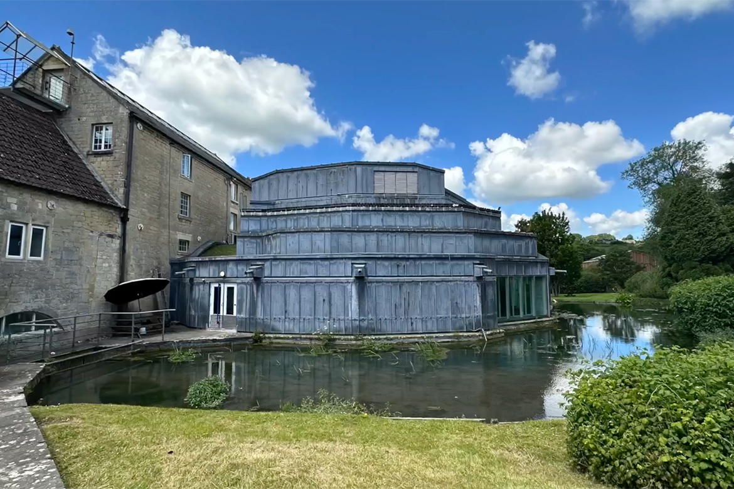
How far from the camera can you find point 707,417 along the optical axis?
302 cm

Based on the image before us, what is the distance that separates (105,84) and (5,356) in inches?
514

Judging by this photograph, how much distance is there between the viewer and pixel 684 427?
316 centimetres

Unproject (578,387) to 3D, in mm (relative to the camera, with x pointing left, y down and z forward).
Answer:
(-2388, 1610, 4148)

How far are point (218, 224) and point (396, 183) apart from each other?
41.8ft

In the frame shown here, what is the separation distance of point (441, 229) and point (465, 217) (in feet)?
5.77

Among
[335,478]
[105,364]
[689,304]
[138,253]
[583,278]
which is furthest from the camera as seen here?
[583,278]

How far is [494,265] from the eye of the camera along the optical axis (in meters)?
18.3

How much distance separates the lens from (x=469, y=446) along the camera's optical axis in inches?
181

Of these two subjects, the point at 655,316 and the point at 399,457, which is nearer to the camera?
the point at 399,457

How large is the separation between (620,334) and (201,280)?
19.6 m

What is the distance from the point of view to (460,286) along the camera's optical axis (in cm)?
1678

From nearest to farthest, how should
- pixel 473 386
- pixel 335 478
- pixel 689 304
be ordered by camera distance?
pixel 335 478 → pixel 473 386 → pixel 689 304

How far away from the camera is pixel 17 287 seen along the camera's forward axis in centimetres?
1177

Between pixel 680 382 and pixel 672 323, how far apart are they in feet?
64.0

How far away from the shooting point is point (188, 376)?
10.2 metres

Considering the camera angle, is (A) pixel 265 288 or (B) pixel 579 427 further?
(A) pixel 265 288

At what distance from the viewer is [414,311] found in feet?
53.4

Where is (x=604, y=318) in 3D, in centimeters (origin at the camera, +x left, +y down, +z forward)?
(-1461, 453, 2262)

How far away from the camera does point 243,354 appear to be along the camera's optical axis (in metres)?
13.5

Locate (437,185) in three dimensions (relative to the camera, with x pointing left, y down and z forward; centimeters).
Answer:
(-405, -337, 2111)

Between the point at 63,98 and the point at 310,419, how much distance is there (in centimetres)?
1972

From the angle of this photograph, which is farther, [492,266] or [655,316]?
[655,316]
